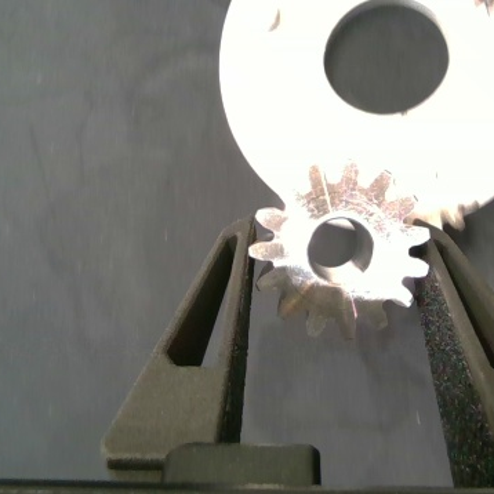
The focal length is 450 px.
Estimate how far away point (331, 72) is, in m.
0.190
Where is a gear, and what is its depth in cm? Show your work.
Location: (341, 291)
Edges: (278, 304), (406, 197)
Size in the image = √((406 − 278)² + (304 − 197)²) = 167 px
True size ≈ 3.9 cm
Distance from the camera = focal length × true size / size in the image = 450 × 3.9 / 167 = 10.5 cm
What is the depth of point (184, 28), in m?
0.203
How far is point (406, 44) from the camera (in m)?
0.186
